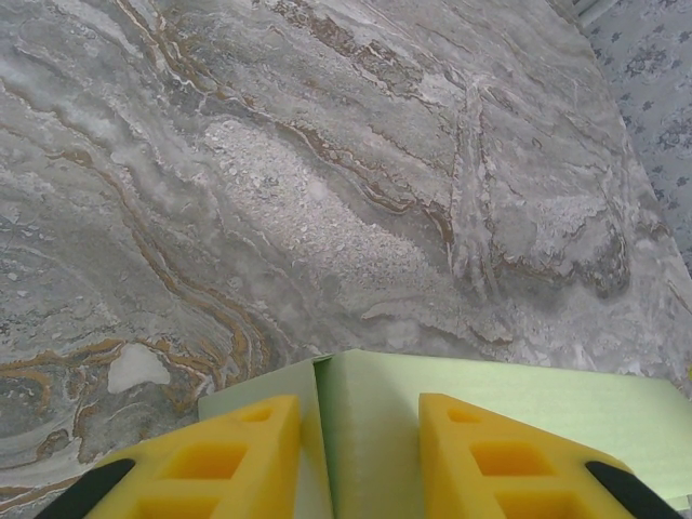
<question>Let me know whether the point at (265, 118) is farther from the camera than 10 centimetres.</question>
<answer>yep</answer>
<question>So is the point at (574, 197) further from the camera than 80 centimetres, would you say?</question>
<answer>nope</answer>
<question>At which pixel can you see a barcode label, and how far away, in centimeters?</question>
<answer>not in this picture</answer>
